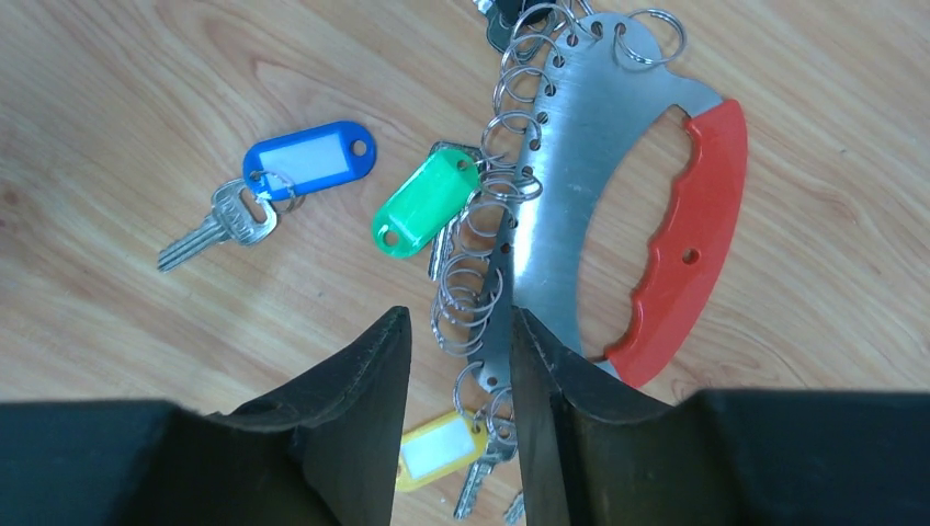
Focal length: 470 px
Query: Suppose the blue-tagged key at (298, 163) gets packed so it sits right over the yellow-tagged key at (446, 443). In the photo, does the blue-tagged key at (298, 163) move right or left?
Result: Right
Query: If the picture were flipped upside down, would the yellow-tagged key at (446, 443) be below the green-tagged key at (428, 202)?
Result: No
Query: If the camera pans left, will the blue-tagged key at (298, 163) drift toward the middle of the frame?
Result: Yes
